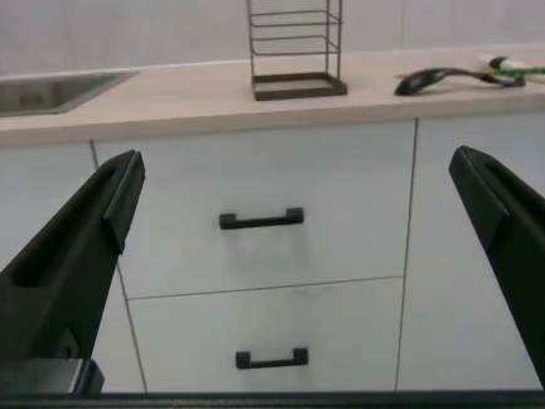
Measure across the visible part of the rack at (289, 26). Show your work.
True size ≈ 22.8 cm
Edges: (249, 27), (342, 26)
Size in the image = √((342 - 249)² + (27 - 26)²) = 93 px
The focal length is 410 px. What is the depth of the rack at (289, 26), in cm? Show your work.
Distance from the camera = focal length × true size / size in the image = 410 × 22.8 / 93 = 100.5 cm
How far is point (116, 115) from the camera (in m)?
0.478
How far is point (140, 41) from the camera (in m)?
0.969
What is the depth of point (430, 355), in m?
0.609
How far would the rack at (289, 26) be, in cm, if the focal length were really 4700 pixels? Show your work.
Distance from the camera = focal length × true size / size in the image = 4700 × 22.8 / 93 = 1152.3 cm
